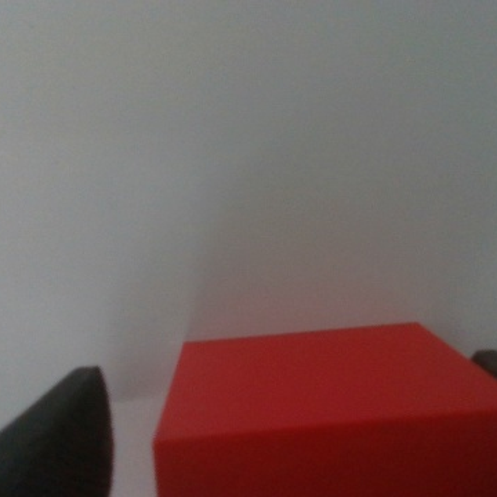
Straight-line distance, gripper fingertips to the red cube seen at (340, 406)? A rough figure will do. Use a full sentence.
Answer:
The distance separating the red cube seen at (340, 406) from the fingertips is 24 millimetres.
